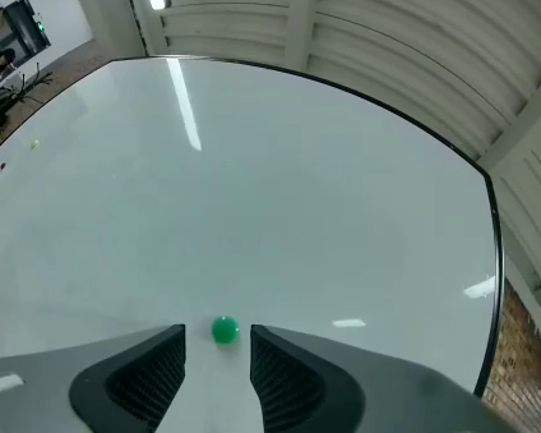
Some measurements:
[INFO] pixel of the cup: Not in the image
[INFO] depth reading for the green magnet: 11.1 centimetres
